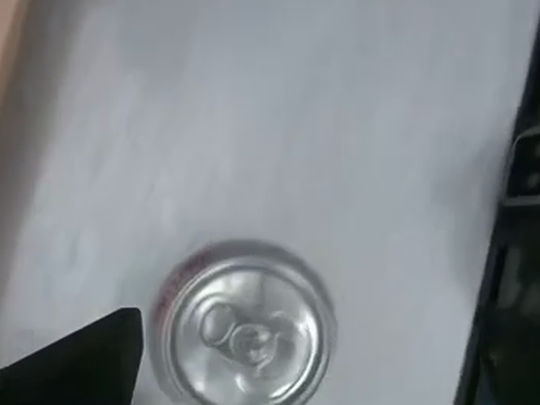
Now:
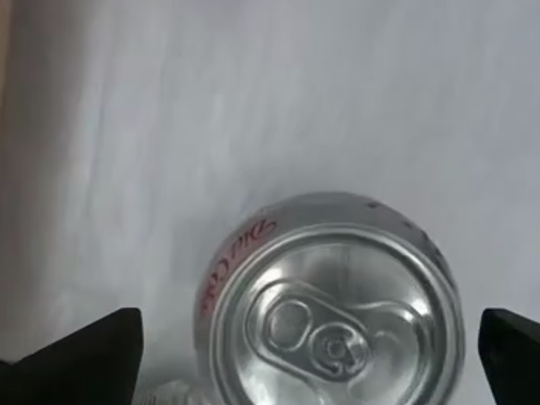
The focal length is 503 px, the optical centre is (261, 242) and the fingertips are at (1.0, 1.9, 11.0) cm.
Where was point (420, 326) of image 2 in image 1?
[305, 332]
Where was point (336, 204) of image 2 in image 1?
[257, 245]
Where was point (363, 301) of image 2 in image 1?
[268, 312]
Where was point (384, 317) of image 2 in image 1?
[282, 324]
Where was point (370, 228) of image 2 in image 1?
[276, 261]
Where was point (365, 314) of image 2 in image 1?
[269, 321]
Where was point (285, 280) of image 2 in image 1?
[217, 294]
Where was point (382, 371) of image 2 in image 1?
[280, 361]
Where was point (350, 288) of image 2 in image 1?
[262, 301]
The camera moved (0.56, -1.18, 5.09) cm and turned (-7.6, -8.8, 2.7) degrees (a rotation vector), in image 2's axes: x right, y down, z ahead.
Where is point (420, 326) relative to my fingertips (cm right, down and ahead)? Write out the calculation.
Match in image 1: (305, 332)
Lens distortion: small
Corrected for the turn = (305, 332) rotated by (7.6, 8.8, -2.7) degrees = (386, 262)
Shift in y = 262 − 326 = -64 px
Pixels from centre = 262 − 242 = 20 px
Depth = (focal length × move down − pixels from centre × move ahead) / shift = (503 × (-1.18) − 20 × 5.09) / (-64) = (-593.54 − 101.8) / (-64) = -695.34 / (-64) = 10.9 cm
Right of the camera = (x − centre x) × depth / focal length = (420 − 261) × 10.9 / 503 = 3.4 cm
Down from the camera = (y − centre y) × depth / focal length = (326 − 242) × 10.9 / 503 = 1.8 cm
Offset = (right, down, depth) − fingertips = (3.4, 1.8, 10.9) − (1.0, 1.9, 11.0) = (2.4, -0.1, -0.1) cm
Between the fingers? maybe
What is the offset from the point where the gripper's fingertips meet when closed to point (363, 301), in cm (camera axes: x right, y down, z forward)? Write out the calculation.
Match in image 1: (268, 312)
Lens distortion: small
Corrected for the turn = (268, 312) rotated by (7.6, 8.8, -2.7) degrees = (347, 243)
Shift in y = 243 − 301 = -58 px
Pixels from centre = 243 − 242 = 1 px
Depth = (focal length × move down − pixels from centre × move ahead) / shift = (503 × (-1.18) − 1 × 5.09) / (-58) = (-593.54 − 5.09) / (-58) = -598.63 / (-58) = 10.3 cm
Right of the camera = (x − centre x) × depth / focal length = (363 − 261) × 10.3 / 503 = 2.1 cm
Down from the camera = (y − centre y) × depth / focal length = (301 − 242) × 10.3 / 503 = 1.2 cm
Offset = (right, down, depth) − fingertips = (2.1, 1.2, 10.3) − (1.0, 1.9, 11.0) = (1.1, -0.7, -0.7) cm
Between the fingers? yes
